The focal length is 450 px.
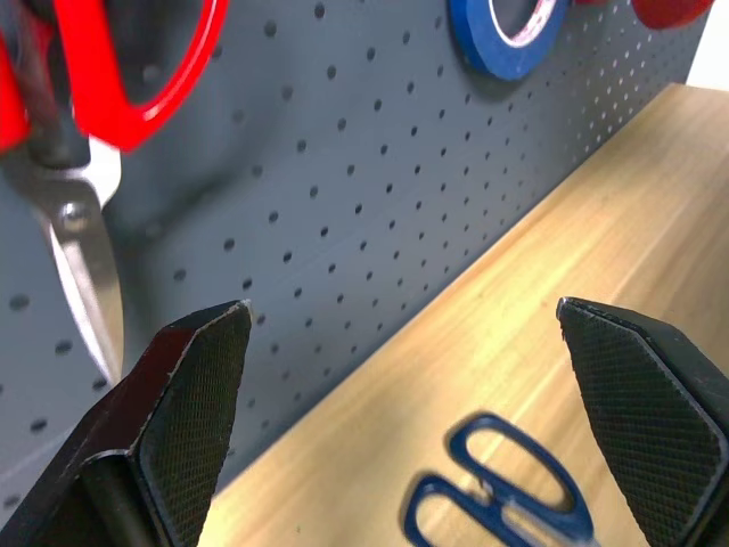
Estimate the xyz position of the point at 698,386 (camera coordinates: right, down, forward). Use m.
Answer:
(0.048, 0.016, 0.063)

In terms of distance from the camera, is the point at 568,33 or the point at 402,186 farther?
the point at 568,33

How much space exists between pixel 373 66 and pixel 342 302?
0.427 ft

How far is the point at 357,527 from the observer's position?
0.233 meters

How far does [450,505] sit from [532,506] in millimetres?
41

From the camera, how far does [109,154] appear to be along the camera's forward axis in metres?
0.119

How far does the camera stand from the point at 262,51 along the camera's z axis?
0.170 metres

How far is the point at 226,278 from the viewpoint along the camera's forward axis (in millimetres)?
204

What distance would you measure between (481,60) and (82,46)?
7.94 inches

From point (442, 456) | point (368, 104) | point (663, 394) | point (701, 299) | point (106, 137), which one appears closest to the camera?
point (663, 394)

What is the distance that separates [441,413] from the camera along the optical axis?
0.892 ft

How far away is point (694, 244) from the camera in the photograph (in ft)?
1.123

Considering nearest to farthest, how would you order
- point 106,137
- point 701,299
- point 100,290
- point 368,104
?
point 106,137, point 100,290, point 368,104, point 701,299

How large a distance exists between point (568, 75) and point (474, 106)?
121 mm

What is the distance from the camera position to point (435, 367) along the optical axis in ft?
0.968

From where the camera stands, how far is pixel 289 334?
25.0 cm

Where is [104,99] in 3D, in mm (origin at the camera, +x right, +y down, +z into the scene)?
(-61, -42, 105)

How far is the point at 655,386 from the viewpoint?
0.070m

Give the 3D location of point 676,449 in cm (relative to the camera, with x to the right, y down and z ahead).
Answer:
(4.6, 2.5, 6.5)

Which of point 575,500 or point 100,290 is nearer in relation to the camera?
point 100,290

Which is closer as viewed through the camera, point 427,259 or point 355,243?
point 355,243

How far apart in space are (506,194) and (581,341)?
0.277 metres

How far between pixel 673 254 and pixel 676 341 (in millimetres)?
324
